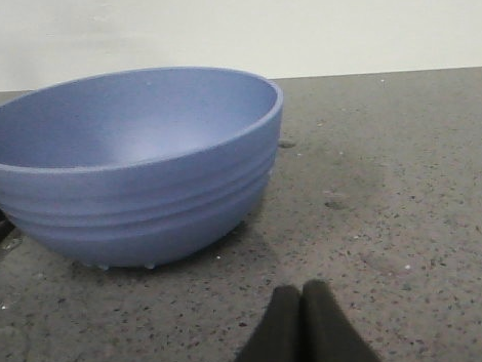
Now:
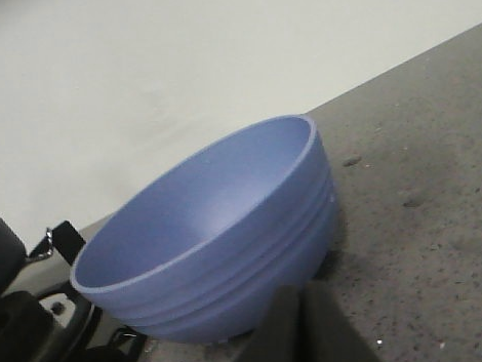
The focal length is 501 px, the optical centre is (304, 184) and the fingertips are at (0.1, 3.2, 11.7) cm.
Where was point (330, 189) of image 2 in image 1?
[271, 163]
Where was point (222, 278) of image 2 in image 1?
[139, 205]
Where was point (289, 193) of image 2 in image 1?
[240, 149]
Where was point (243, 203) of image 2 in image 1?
[173, 141]
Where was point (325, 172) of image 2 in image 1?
[275, 145]
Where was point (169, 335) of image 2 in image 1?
[52, 241]
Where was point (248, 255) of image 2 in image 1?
[174, 193]
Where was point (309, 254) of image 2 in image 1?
[228, 217]
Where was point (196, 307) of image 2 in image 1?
[98, 223]
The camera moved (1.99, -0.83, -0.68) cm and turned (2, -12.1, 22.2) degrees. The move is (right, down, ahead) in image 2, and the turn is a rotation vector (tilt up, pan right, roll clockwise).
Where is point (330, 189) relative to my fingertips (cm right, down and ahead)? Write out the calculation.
Match in image 1: (271, 163)
Lens distortion: small
Without the rotation = (271, 163) rotated by (-2, 12.1, -22.2) degrees = (373, 174)
Parallax in x = 373 - 330 = 43 px
Pixels from centre = 373 - 304 = 69 px
Depth = (focal length × move right - pixels from centre × move ahead) / parallax = (501 × 1.99 - 69 × (-0.68)) / 43 = (996.99 - (-46.92)) / 43 = 1043.91 / 43 = 24.3 cm
Right of the camera = (x - centre x) × depth / focal length = (330 - 304) × 24.3 / 501 = 1.3 cm
Down from the camera = (y - centre y) × depth / focal length = (189 - 184) × 24.3 / 501 = 0.2 cm
Offset = (right, down, depth) - fingertips = (1.3, 0.2, 24.3) - (0.1, 3.2, 11.7) = (1.2, -3.0, 12.6) cm
Between the fingers? no
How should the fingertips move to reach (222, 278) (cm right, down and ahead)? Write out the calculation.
Match in image 1: (139, 205)
Lens distortion: small
Without the rotation = (139, 205) rotated by (-2, 12.1, -22.2) degrees = (270, 260)
Parallax in x = 270 - 222 = 48 px
Pixels from centre = 270 - 304 = -34 px
Depth = (focal length × move right - pixels from centre × move ahead) / parallax = (501 × 1.99 - (-34) × (-0.68)) / 48 = (996.99 - 23.12) / 48 = 973.87 / 48 = 20.3 cm
Right of the camera = (x - centre x) × depth / focal length = (222 - 304) × 20.3 / 501 = -3.3 cm
Down from the camera = (y - centre y) × depth / focal length = (278 - 184) × 20.3 / 501 = 3.8 cm
Offset = (right, down, depth) - fingertips = (-3.3, 3.8, 20.3) - (0.1, 3.2, 11.7) = (-3.4, 0.6, 8.6) cm
Between the fingers? no
